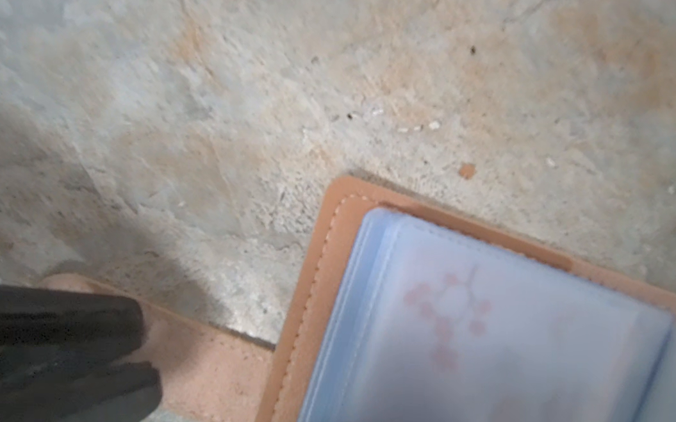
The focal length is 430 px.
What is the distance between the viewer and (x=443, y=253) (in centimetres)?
8.6

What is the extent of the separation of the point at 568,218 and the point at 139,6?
0.352 ft

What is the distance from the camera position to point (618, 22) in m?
0.092

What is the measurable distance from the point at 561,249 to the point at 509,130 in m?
0.028

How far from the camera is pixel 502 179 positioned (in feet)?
0.314

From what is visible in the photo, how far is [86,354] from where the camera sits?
0.096 metres

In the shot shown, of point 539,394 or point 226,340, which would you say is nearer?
point 539,394

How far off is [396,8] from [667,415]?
10.0cm

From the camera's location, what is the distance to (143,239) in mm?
107

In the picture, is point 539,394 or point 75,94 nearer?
point 539,394

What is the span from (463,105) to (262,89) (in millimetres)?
46

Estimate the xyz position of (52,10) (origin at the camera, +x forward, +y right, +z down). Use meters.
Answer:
(0.108, -0.064, -0.042)

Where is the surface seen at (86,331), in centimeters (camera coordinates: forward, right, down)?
(9.3, -5.0, 2.3)

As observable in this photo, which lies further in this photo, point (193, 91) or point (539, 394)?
point (193, 91)

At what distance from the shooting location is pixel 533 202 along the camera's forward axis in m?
0.095

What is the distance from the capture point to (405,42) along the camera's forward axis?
0.321 feet

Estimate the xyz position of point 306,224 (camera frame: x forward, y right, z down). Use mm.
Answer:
(102, -7, 3)

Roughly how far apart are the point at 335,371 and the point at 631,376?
6.3 cm

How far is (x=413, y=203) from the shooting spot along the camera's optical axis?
0.096m

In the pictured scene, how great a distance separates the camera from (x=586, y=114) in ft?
0.305
